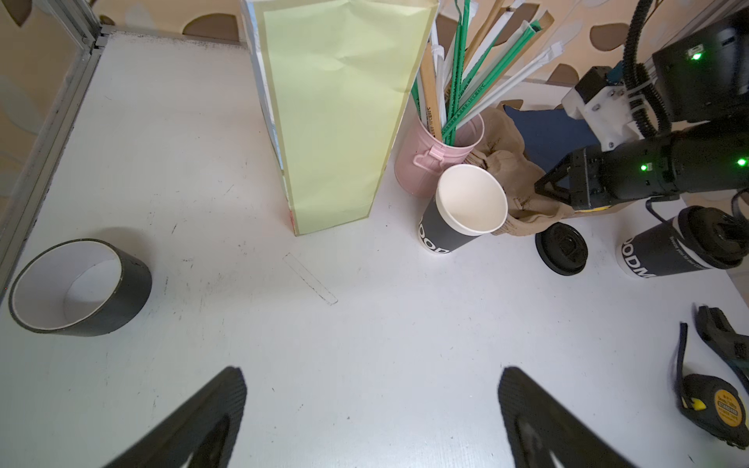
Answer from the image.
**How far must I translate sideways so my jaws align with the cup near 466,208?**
right 11.3cm

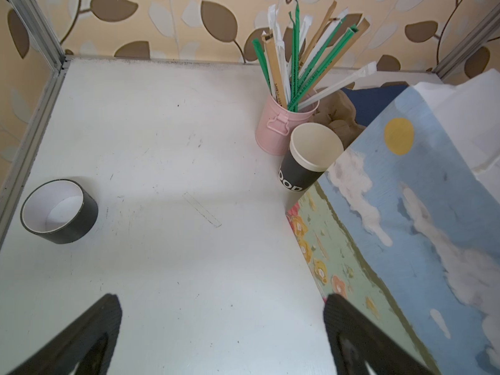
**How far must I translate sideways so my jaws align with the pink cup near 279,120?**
right 11.0cm

